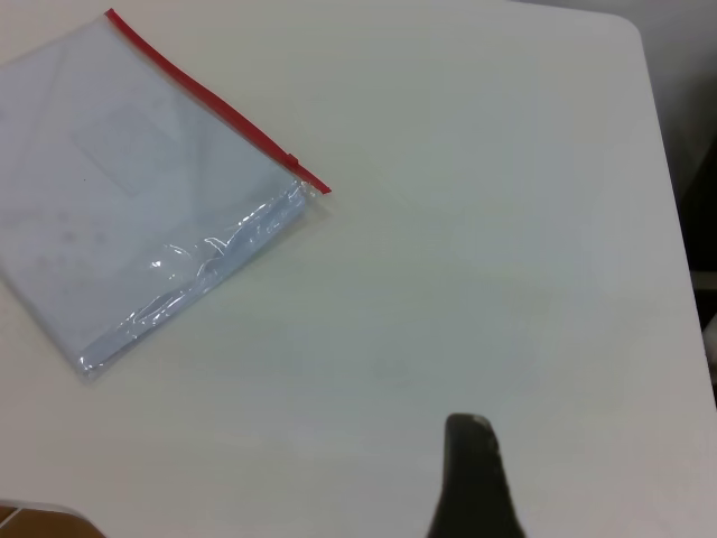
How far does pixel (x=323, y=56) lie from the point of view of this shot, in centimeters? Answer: 65.8 cm
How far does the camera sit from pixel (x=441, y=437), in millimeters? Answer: 473 mm
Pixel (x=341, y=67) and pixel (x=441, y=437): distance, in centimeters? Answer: 36.6 cm
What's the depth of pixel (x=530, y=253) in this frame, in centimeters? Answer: 55.7 cm
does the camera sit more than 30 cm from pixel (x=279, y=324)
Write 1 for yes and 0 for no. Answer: 1
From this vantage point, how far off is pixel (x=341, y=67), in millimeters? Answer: 652 mm
